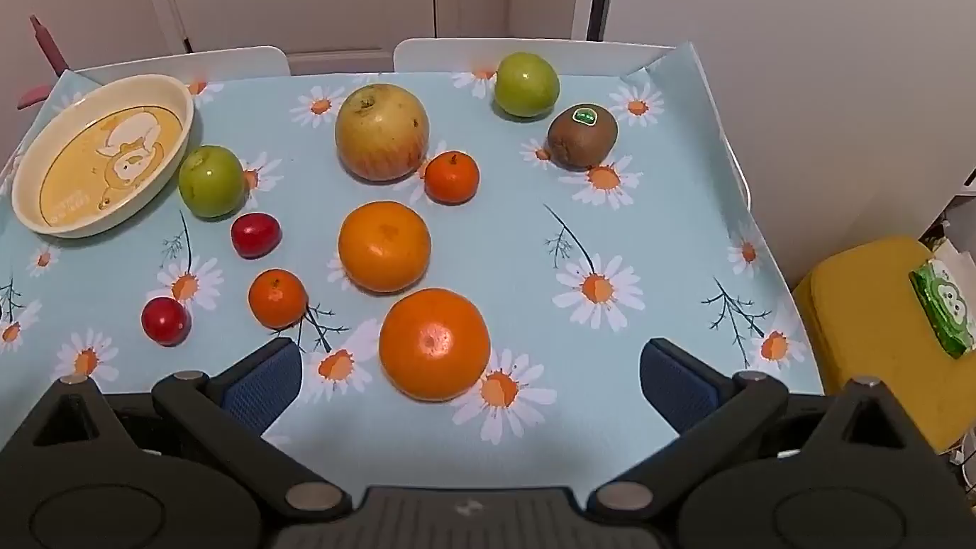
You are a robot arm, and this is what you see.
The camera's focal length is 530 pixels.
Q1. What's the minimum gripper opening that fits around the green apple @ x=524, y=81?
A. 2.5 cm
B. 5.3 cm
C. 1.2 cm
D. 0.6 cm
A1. B

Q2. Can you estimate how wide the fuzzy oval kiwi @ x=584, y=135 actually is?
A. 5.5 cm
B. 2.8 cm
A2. A

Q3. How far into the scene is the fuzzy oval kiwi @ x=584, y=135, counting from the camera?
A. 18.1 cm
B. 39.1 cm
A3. B

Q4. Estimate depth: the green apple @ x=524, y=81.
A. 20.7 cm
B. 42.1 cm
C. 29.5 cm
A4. B

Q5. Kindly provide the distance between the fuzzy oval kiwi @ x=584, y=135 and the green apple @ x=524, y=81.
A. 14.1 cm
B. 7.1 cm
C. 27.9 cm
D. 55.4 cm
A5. B

